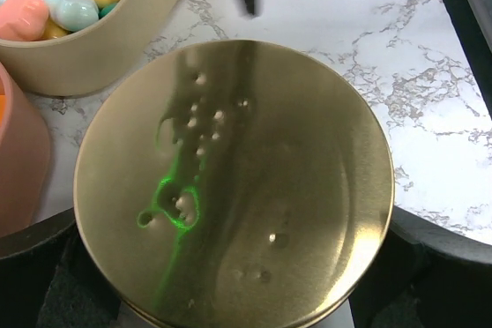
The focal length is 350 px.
Question: For a two-finger grasp, how wide is the gold lid near (233,180)? [cm] No need to be exact. Reply in plain English.
Answer: About 8 cm.

Question: What's the depth of the beige tray near (80,63) in this frame? [cm] No need to be exact. Reply in plain English.
Answer: The beige tray near (80,63) sits about 15 cm away.

Question: How far does the gold lid near (233,180) lie from the point of view of this shot? [cm] No need to be exact. Reply in plain English.
Answer: I'd say 8 cm.

Question: Give an estimate of the distance between the beige tray near (80,63) and the gold lid near (233,180). [cm] No need to be exact. Reply in plain English.
Answer: Close to 10 cm.

